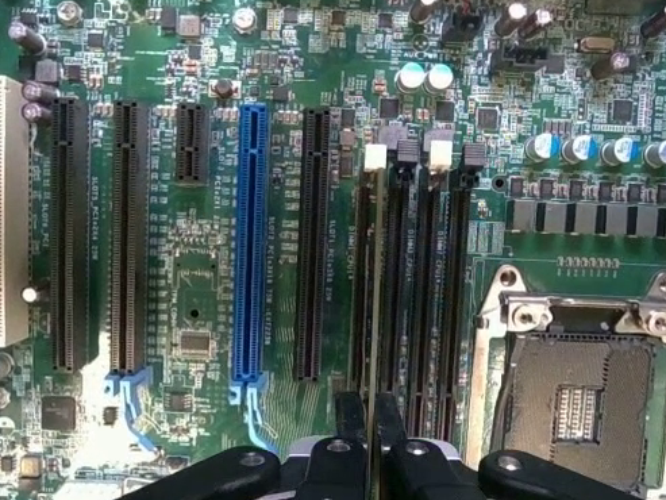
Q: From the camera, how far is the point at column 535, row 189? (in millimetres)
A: Roughly 182 millimetres
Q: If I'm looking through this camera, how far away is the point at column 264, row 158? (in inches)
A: Roughly 6.7 inches
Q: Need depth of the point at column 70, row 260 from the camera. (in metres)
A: Roughly 0.169 metres
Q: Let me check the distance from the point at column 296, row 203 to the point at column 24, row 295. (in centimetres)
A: Roughly 9.3 centimetres
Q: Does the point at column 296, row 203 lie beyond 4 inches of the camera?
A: Yes
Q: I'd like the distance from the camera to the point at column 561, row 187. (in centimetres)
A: Roughly 18.2 centimetres
